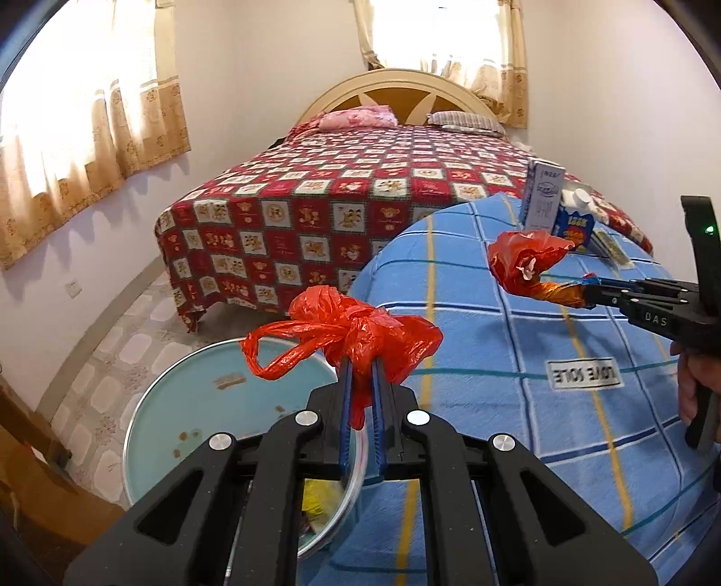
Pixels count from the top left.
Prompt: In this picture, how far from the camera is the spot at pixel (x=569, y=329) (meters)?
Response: 0.229 m

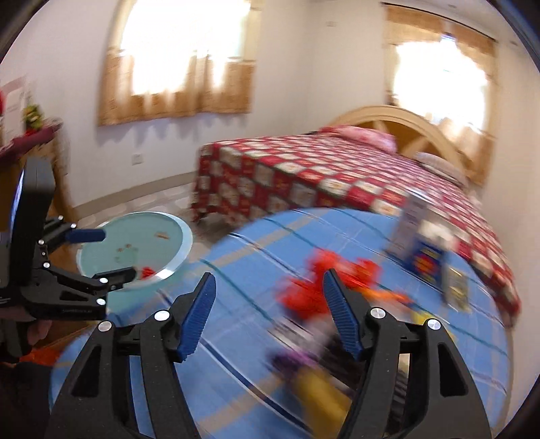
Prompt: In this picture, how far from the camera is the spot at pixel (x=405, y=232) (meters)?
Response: 0.325 m

